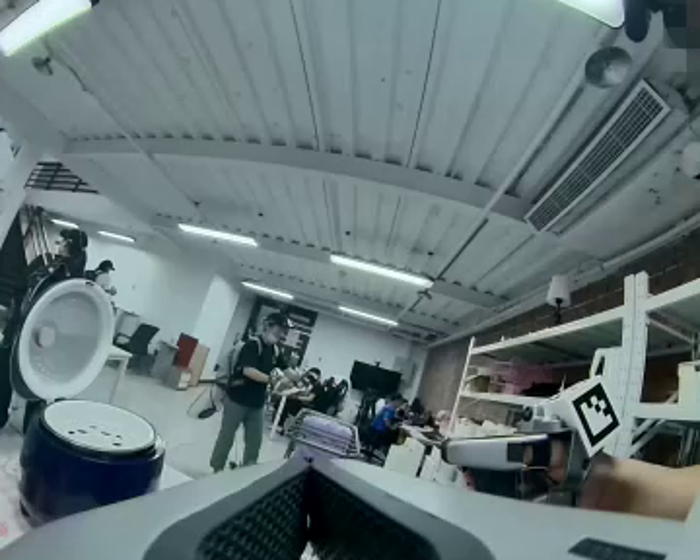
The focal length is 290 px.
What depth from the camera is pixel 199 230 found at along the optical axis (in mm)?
3582

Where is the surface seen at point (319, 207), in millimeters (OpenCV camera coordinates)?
(-327, -828, 3300)

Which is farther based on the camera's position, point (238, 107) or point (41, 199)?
point (41, 199)

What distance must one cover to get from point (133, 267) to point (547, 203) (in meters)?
5.418

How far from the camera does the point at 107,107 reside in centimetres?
185.8

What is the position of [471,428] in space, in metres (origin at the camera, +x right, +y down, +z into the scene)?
(1.112, 1.277, 2.362)

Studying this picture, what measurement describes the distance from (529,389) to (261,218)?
358.5 cm

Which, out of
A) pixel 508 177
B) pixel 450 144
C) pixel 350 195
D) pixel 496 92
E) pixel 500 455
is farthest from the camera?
pixel 350 195

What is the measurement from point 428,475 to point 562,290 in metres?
2.576

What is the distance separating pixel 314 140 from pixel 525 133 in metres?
1.536

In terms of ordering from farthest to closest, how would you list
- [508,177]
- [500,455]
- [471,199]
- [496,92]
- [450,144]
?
[471,199], [450,144], [508,177], [496,92], [500,455]

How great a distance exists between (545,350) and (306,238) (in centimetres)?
316.5

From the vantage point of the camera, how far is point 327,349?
16.646 feet

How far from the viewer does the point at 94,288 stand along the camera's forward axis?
49.3 cm

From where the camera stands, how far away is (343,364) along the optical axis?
16.506ft

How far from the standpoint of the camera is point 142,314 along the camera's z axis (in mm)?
4088

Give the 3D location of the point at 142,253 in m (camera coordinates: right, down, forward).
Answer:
(-3.431, -0.526, 4.214)

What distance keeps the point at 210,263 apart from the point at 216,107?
295.9cm

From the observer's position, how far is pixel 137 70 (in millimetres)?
1726

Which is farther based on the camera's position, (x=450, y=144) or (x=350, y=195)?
(x=350, y=195)

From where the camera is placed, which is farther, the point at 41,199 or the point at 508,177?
the point at 41,199

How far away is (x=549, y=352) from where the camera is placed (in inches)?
84.76

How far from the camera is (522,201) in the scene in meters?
2.279
